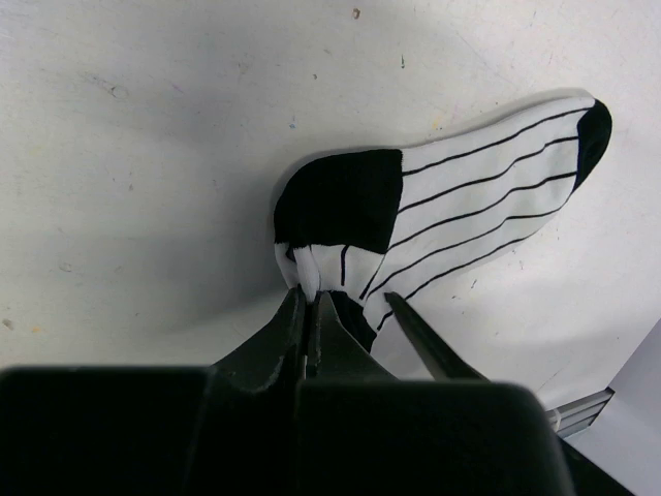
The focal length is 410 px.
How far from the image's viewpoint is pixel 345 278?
180mm

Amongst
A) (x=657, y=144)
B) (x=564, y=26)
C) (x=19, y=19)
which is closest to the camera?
(x=19, y=19)

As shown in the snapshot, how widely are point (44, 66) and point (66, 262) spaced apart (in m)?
0.055

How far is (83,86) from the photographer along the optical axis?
101 mm

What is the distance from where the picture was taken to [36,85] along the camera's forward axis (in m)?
0.097

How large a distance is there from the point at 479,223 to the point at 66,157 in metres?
0.183

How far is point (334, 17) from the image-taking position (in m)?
0.124

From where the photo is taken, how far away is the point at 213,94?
0.118 metres

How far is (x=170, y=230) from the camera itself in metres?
0.132

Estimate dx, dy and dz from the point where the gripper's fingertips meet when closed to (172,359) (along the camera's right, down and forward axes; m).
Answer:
(-0.056, 0.025, 0.009)

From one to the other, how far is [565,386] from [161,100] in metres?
0.516

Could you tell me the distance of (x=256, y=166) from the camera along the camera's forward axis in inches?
5.35

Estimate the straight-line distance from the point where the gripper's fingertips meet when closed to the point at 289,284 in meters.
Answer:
0.017

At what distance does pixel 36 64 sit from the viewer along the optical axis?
9.5 cm

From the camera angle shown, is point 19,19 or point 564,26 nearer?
point 19,19

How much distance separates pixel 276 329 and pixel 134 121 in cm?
6.9

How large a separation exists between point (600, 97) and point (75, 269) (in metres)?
0.257

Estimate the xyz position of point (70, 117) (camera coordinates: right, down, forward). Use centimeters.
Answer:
(-6.7, -3.4, 10.3)

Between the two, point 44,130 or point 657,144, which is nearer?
point 44,130

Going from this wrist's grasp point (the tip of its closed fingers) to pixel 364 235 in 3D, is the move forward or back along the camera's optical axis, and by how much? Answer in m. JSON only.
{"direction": "forward", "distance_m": 0.023}

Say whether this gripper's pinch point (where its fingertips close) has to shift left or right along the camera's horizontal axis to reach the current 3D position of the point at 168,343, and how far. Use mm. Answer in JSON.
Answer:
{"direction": "left", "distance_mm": 55}

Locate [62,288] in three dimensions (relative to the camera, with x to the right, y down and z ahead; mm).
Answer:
(-82, 12, 124)

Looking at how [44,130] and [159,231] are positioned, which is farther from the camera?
[159,231]

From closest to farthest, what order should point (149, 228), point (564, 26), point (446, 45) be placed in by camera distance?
1. point (149, 228)
2. point (446, 45)
3. point (564, 26)

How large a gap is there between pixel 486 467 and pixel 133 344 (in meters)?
0.144

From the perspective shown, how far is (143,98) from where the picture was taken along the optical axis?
0.358 feet

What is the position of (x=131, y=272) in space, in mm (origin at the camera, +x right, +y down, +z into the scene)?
(-65, 7, 132)
